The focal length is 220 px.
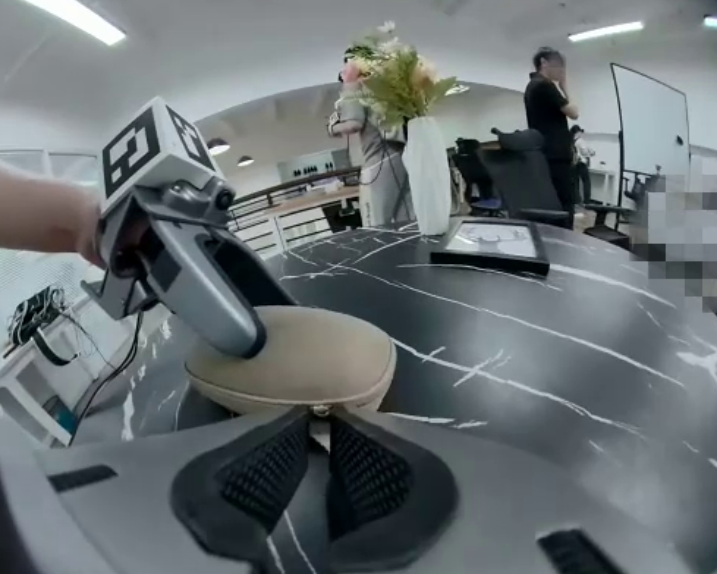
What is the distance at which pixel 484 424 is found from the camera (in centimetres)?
10.8

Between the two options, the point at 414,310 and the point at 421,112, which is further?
the point at 421,112

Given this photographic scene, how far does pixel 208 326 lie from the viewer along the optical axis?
0.322 feet

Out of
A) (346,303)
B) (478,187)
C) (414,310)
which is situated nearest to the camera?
(414,310)

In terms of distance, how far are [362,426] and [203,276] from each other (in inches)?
4.20

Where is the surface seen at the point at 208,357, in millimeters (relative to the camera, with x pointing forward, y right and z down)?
(119, -97, 46)

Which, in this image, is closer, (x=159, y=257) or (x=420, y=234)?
(x=159, y=257)

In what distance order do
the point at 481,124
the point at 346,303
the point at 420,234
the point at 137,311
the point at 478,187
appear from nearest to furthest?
the point at 137,311 → the point at 346,303 → the point at 420,234 → the point at 478,187 → the point at 481,124

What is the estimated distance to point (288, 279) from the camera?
352mm

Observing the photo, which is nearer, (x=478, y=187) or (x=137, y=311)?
(x=137, y=311)

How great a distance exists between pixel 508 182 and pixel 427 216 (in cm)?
108.4

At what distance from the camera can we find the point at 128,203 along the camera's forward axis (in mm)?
83

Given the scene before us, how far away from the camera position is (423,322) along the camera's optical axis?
0.201 metres

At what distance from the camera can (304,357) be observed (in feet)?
0.384

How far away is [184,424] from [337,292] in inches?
8.51

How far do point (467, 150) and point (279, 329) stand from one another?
288.8cm

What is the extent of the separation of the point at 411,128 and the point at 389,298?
31.7cm

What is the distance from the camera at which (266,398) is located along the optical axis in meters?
0.109

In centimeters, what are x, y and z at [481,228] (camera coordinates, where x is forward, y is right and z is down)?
(38.8, 22.9, -10.9)

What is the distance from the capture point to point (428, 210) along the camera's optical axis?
1.300ft

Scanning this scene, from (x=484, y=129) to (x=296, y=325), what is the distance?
19.532ft

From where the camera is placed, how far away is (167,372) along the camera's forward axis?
17.7 centimetres

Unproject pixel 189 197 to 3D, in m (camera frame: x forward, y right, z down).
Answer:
(0.119, -0.112, -0.064)
